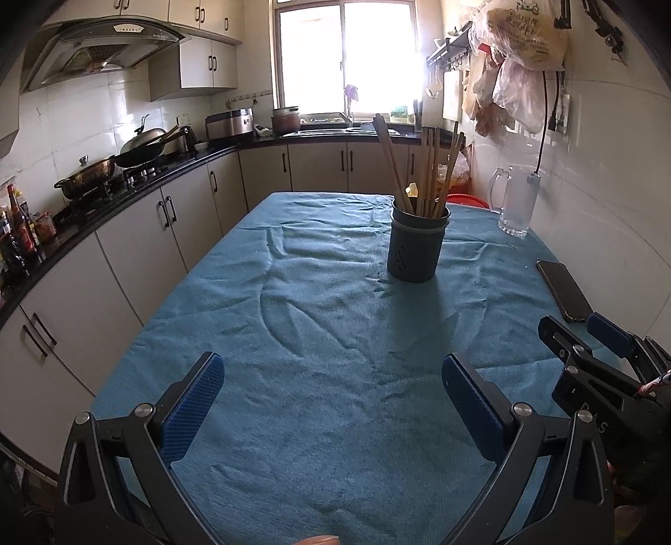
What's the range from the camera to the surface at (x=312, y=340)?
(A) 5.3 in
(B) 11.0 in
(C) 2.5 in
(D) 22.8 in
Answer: (B) 11.0 in
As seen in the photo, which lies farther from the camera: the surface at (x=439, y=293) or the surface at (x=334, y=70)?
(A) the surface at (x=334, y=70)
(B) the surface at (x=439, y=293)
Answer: (A) the surface at (x=334, y=70)
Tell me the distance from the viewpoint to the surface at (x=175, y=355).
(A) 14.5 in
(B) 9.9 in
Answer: (B) 9.9 in
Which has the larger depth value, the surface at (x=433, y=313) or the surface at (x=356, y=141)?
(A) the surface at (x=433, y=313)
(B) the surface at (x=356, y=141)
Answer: (B) the surface at (x=356, y=141)
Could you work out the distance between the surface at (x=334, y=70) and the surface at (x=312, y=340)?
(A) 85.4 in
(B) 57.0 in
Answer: (A) 85.4 in
